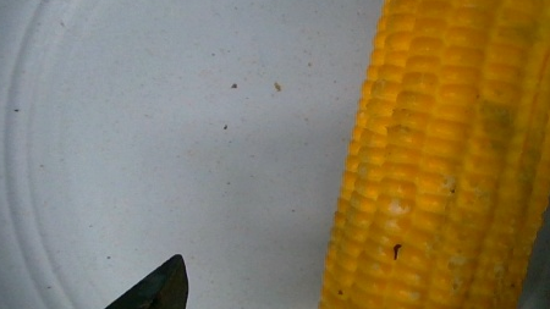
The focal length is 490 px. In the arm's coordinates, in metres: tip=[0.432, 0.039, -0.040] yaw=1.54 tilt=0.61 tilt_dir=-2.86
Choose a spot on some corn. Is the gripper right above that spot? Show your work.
Corn: pixel (482, 48)
Going straight down, the gripper lands at: (377, 267)
Error right in the image ~ 0.020 m
Error up in the image ~ 0.044 m
Image right, in the arm's axes = (cos(yaw), sin(yaw)) = (cos(1.54), sin(1.54)) = (0.031, 1.000)
Image up, in the arm's axes = (-sin(yaw), cos(yaw)) = (-1.000, 0.031)
Move = error right * image right + error up * image up = 0.020 * (0.031, 1.000) + 0.044 * (-1.000, 0.031) = (-0.043, 0.021) m
Target = tip + move = (0.432, 0.039) + (-0.043, 0.021) = (0.389, 0.060) m
Distance to move = sqrt((-0.043)**2 + 0.021**2) = 0.048 m
Lined up (within 0.02 m)? 0.048 >= 0.02, so no
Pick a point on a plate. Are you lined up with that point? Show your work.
Plate: pixel (161, 21)
Going straight down, the gripper lands at: (377, 267)
Error right in the image ~ -0.075 m
Error up in the image ~ 0.067 m
Image right, in the arm's axes = (cos(yaw), sin(yaw)) = (cos(1.54), sin(1.54)) = (0.031, 1.000)
Image up, in the arm's axes = (-sin(yaw), cos(yaw)) = (-1.000, 0.031)
Move = error right * image right + error up * image up = -0.075 * (0.031, 1.000) + 0.067 * (-1.000, 0.031) = (-0.069, -0.073) m
Target = tip + move = (0.432, 0.039) + (-0.069, -0.073) = (0.363, -0.034) m
Distance to move = sqrt((-0.069)**2 + (-0.073)**2) = 0.100 m
Lined up (within 0.02 m)? 0.100 >= 0.02, so no
